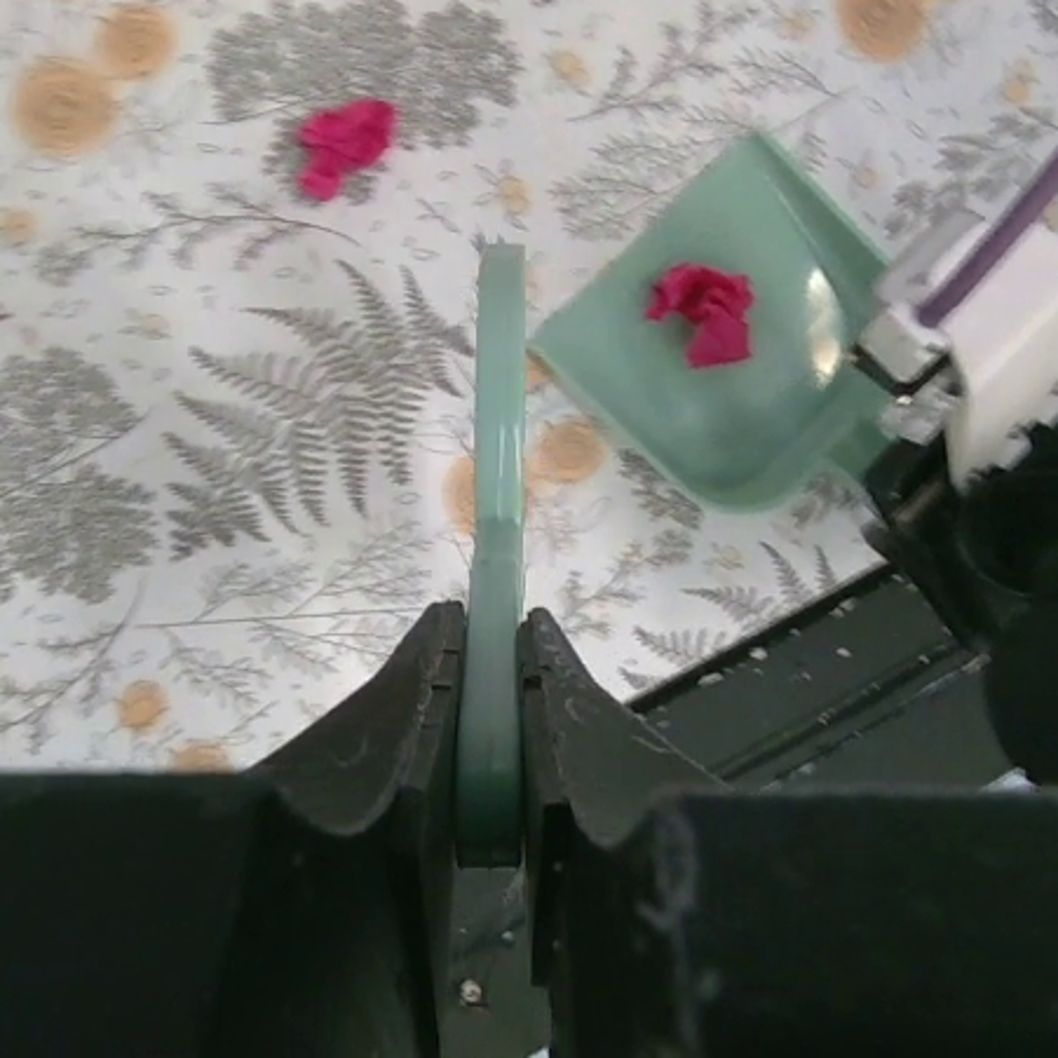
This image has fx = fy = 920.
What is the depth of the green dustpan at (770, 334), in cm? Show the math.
Physical span ≈ 14.3 cm
Opposite edges: (644, 454), (869, 241)
Apparent span = √((869 − 644)² + (454 − 241)²) = 310 px
Depth = focal length × physical span / apparent span = 920 × 14.3 / 310 = 42.4 cm
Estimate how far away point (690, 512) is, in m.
0.421
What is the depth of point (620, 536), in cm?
41.6
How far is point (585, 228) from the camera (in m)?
0.406
